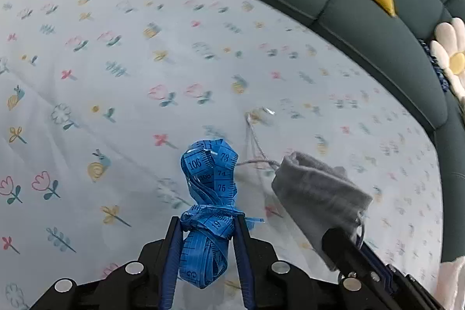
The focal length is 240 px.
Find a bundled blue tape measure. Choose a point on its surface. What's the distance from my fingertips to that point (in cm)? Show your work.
Where the fingertips would meet: at (206, 222), depth: about 13.1 cm
Bundled blue tape measure: at (209, 162), depth: about 11.6 cm
Forward = object depth - fingertip depth = 11.6 - 13.1 = -1.5 cm
Right of the fingertips: about 0.1 cm
Down from the fingertips: about -3.4 cm
Total distance = sqrt(forward^2 + right^2 + down^2) = sqrt((-1.5)^2 + 0.1^2 + (-3.4)^2) = 3.7 cm
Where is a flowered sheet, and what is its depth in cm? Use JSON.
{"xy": [57, 85], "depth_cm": 15.7}
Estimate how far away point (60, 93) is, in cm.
15.6
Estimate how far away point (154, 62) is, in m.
0.188
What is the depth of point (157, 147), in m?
0.166
